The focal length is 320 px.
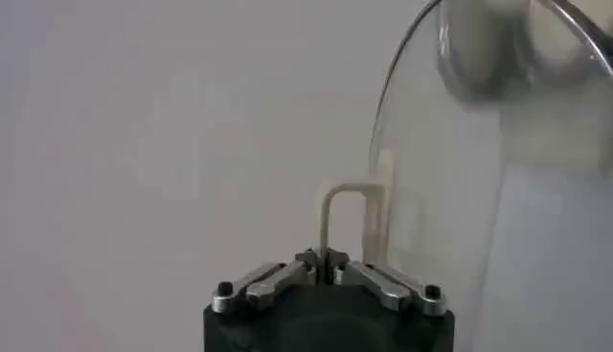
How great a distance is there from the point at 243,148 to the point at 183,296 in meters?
0.325

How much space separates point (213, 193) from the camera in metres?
0.594

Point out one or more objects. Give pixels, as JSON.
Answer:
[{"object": "glass", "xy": [450, 192]}]

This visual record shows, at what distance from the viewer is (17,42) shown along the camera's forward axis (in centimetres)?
63.1

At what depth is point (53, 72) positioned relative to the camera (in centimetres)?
62.8

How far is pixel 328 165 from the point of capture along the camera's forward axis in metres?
0.575

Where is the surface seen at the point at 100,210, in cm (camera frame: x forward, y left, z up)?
(64.4, 42.5, -6.3)

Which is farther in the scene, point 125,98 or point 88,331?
point 88,331

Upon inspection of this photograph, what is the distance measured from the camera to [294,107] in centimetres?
57.4

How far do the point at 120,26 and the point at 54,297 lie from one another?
23.06 inches

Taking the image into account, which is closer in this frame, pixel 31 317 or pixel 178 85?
pixel 178 85

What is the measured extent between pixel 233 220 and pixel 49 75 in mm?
476

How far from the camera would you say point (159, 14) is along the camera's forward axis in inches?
23.12

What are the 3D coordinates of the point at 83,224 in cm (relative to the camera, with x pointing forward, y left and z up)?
(65.2, 46.5, -9.2)

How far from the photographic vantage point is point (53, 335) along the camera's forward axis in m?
0.687

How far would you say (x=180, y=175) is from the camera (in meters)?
0.601

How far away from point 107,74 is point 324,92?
1.399 ft
